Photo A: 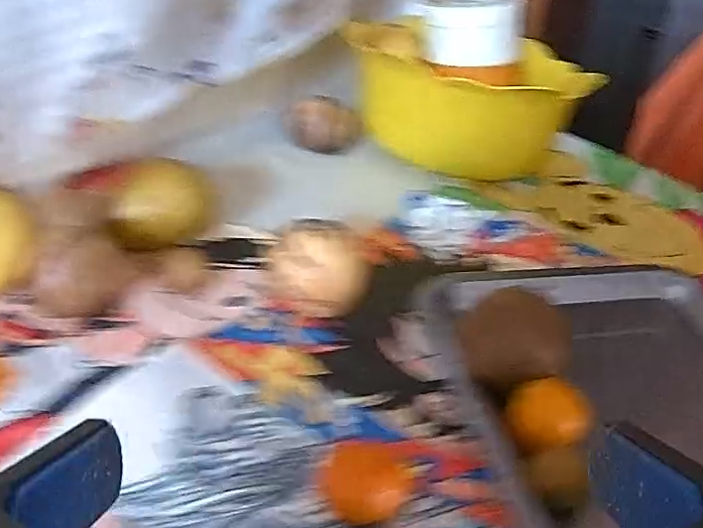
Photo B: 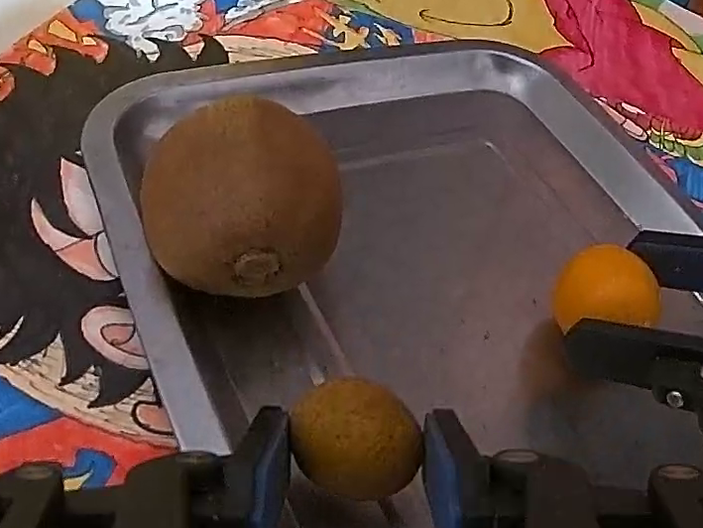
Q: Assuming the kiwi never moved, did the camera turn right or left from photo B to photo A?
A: left
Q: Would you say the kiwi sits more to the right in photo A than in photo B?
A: yes
